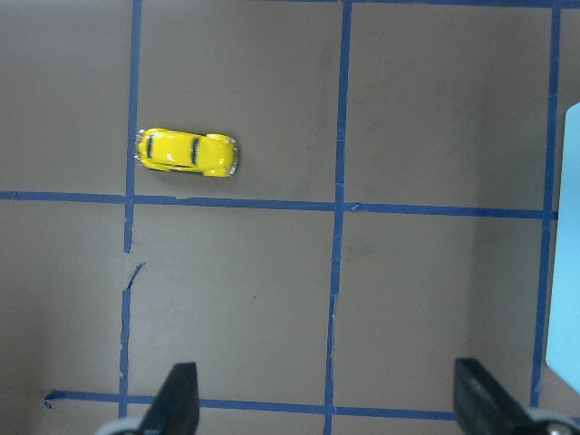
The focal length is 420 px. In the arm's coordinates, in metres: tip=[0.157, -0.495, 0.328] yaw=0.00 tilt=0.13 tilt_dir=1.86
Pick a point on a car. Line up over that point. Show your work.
Car: at (164, 149)
Going straight down, the gripper lands at: (314, 275)
Offset right in the image ~ -0.161 m
Offset up in the image ~ 0.144 m
Image right, in the arm's axes = (cos(yaw), sin(yaw)) = (cos(0.00), sin(0.00)) = (1.000, 0.000)
Image up, in the arm's axes = (-sin(yaw), cos(yaw)) = (0.000, 1.000)
Move = offset right * image right + offset up * image up = -0.161 * (1.000, 0.000) + 0.144 * (0.000, 1.000) = (-0.161, 0.144) m
New position = tip + move = (0.157, -0.495) + (-0.161, 0.144) = (-0.004, -0.351) m
Length of the move = sqrt((-0.161)**2 + 0.144**2) = 0.216 m
Lined up before moving (within 0.02 m)? 0.216 >= 0.02, so no
